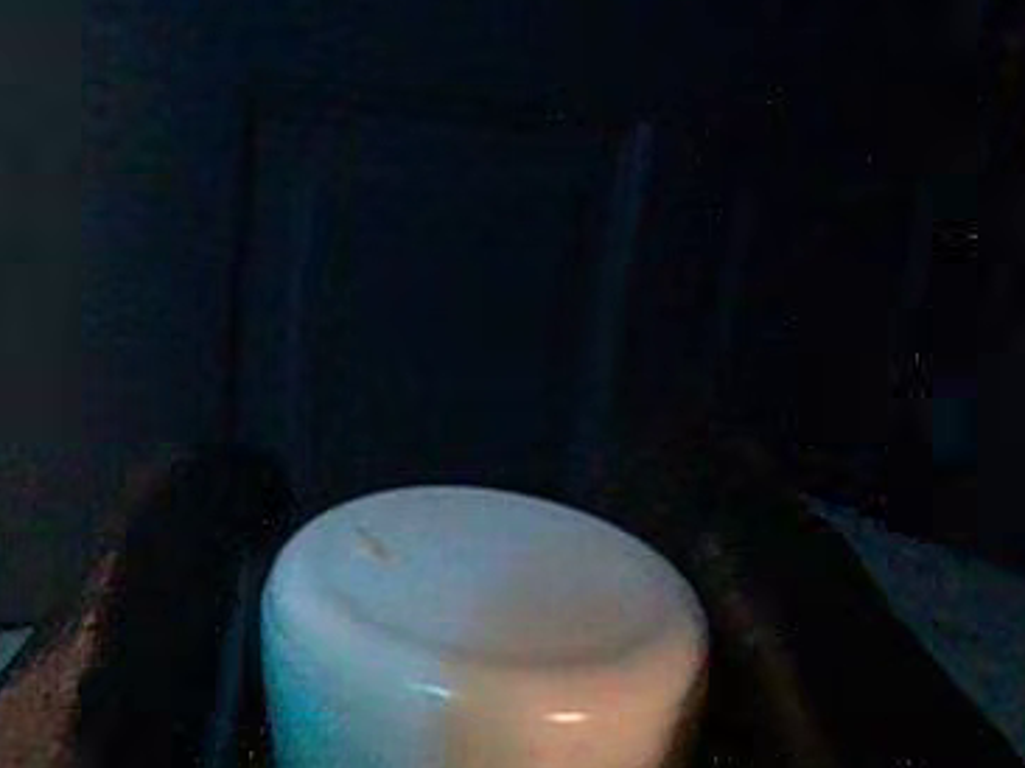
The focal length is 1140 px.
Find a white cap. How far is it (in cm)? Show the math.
Pixel: (480, 679)
Edges: (267, 744), (687, 744)
Size in pixels = 687 - 267 = 420 px
Actual size: about 2.5 cm
Depth = focal length * actual size / size in pixels = 1140 * 2.5 / 420 = 6.8 cm
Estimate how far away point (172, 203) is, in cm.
42.9
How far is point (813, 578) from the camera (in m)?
0.072
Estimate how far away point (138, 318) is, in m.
0.432
